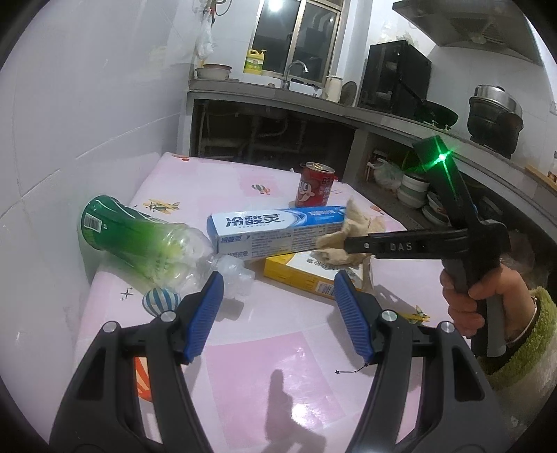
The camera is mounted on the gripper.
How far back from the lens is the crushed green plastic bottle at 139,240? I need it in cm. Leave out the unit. 17.1
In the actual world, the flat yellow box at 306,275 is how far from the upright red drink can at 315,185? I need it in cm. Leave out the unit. 21.0
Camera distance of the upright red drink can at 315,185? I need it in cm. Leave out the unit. 39.2
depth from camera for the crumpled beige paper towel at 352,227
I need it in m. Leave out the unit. 0.236
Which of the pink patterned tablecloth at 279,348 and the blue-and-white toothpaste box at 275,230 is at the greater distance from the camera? blue-and-white toothpaste box
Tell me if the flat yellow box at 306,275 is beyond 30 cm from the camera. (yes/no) No.
